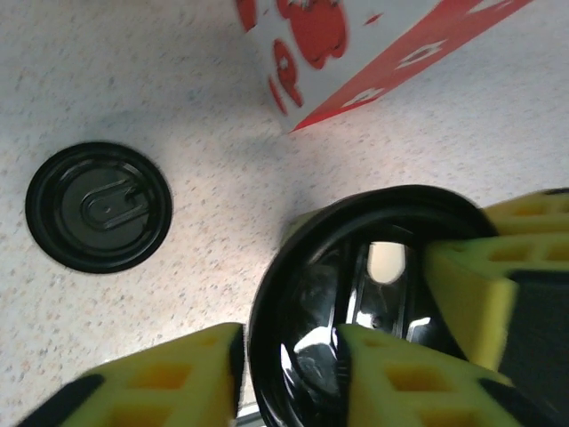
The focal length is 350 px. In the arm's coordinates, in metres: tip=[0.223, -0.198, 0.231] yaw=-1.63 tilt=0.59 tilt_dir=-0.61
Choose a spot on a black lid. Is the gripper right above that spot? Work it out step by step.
Black lid: pixel (100, 199)
Where the gripper would land: (281, 332)
Gap right in the image ≈ -0.080 m
Gap up in the image ≈ 0.047 m
Image right, in the arm's axes = (cos(yaw), sin(yaw)) = (cos(-1.63), sin(-1.63)) = (-0.059, -0.998)
Image up, in the arm's axes = (-sin(yaw), cos(yaw)) = (0.998, -0.059)
Move = gap right * image right + gap up * image up = -0.080 * (-0.059, -0.998) + 0.047 * (0.998, -0.059) = (0.052, 0.077) m
Goal = tip + move = (0.223, -0.198) + (0.052, 0.077) = (0.275, -0.121) m
Length of the move = sqrt(0.052^2 + 0.077^2) = 0.093 m
Lined up (within 0.02 m)? 0.093 >= 0.02, so no
